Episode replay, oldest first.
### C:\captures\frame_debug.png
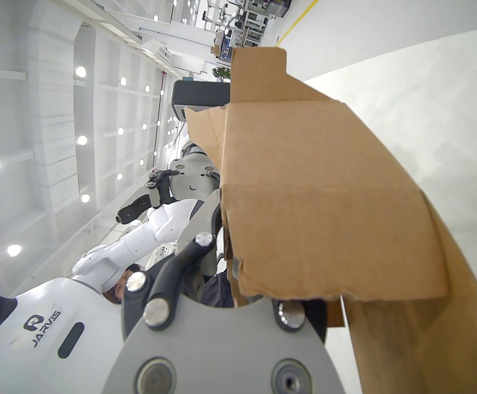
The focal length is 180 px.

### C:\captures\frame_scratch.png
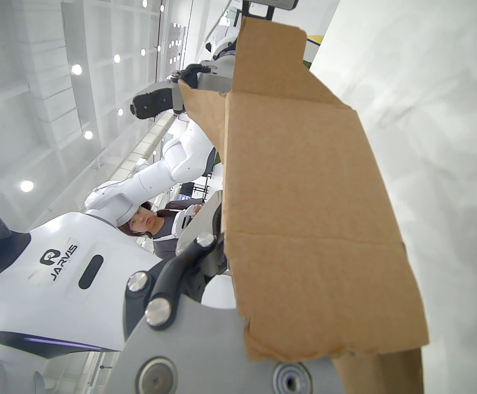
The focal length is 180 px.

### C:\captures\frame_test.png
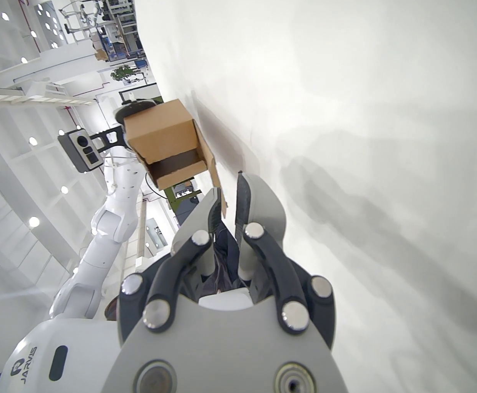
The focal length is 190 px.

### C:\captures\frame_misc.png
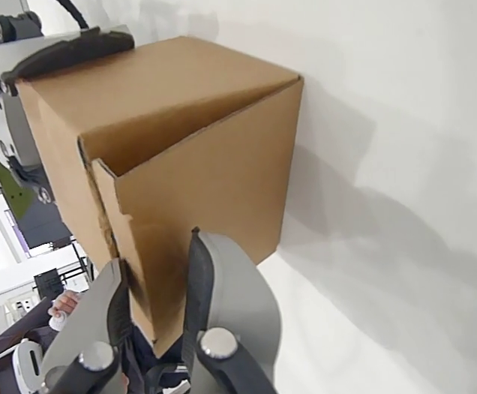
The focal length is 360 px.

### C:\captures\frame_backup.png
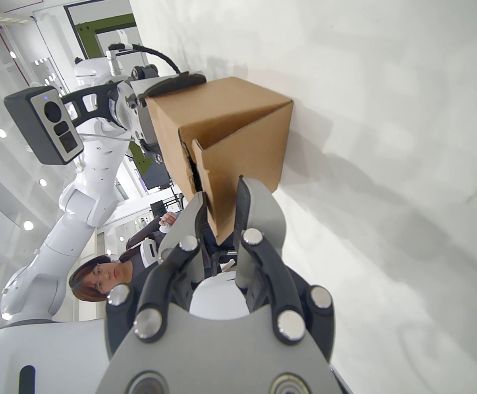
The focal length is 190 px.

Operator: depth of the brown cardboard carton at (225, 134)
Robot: ~10.8 cm
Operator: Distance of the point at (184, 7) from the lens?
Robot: ~18.7 cm
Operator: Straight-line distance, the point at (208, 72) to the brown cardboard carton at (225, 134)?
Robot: ~14.9 cm
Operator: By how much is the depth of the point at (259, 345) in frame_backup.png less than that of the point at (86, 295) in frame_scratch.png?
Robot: 26.4 cm
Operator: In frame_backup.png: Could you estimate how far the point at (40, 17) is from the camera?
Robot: ~382.8 cm
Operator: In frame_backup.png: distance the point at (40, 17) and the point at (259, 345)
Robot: ~807.4 cm
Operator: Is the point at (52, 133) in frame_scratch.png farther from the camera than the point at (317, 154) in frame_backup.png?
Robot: Yes
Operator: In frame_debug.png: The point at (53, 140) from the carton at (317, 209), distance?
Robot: ~558.6 cm
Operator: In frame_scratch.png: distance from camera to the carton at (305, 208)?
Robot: ~7.0 cm
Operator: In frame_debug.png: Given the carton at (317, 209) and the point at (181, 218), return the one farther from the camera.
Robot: The point at (181, 218)
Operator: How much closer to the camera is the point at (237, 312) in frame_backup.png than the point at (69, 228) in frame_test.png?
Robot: 451.0 cm
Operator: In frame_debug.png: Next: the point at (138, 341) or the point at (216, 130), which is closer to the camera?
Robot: The point at (138, 341)
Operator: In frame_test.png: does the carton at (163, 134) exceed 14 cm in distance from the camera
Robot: Yes
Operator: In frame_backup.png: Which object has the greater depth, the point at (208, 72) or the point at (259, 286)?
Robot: The point at (208, 72)
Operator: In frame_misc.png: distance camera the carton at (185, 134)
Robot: ~10.9 cm
